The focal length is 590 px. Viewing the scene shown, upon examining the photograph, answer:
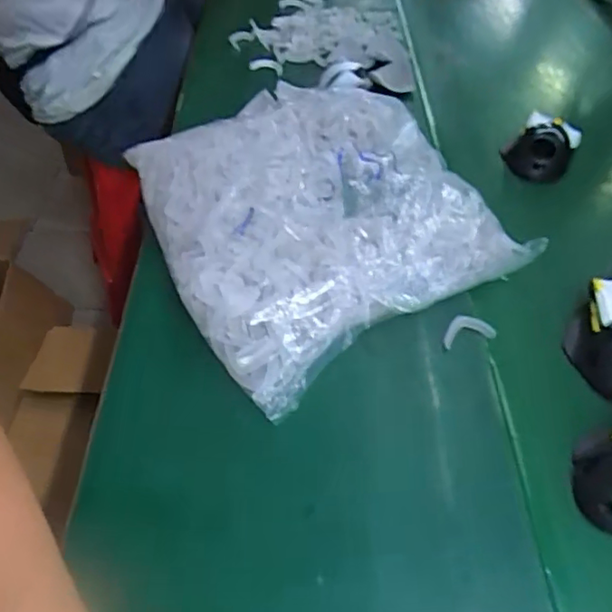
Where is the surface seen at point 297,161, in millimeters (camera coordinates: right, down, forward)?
(-9, -150, 609)

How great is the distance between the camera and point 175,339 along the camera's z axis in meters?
0.484

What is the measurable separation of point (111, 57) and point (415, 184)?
30.11 inches

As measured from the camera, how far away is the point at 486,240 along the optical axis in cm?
52.5

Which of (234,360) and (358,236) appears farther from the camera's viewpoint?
(358,236)

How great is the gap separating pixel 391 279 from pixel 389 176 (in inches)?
4.24

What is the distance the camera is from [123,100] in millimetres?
1071

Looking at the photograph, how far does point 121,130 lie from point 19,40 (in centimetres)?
24.1

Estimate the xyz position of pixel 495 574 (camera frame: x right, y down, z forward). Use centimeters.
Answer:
(12.0, 17.0, 37.2)

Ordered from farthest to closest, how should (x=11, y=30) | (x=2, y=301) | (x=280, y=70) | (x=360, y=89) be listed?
1. (x=2, y=301)
2. (x=11, y=30)
3. (x=280, y=70)
4. (x=360, y=89)

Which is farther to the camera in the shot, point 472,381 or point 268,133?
point 268,133

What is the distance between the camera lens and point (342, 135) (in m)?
0.637

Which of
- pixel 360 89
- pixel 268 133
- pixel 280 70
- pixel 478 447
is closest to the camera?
pixel 478 447

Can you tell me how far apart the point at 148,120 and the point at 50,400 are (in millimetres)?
522

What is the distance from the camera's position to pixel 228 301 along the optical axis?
461 millimetres

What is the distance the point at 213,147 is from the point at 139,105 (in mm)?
546

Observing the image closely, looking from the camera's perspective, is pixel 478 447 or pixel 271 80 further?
pixel 271 80

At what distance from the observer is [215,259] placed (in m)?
0.513

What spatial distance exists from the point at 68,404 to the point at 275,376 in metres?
0.706

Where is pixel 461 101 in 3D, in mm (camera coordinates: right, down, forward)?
(234, -308, 886)

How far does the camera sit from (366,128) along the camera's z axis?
639 millimetres

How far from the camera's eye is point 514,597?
0.363 meters

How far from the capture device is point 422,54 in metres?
0.922
